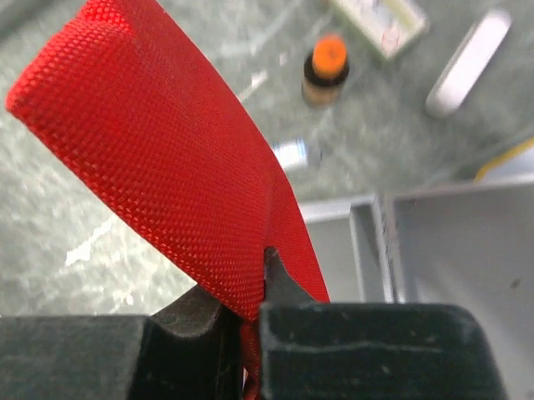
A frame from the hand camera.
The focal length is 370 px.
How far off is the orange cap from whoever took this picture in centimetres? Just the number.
31

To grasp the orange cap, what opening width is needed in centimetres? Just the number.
3

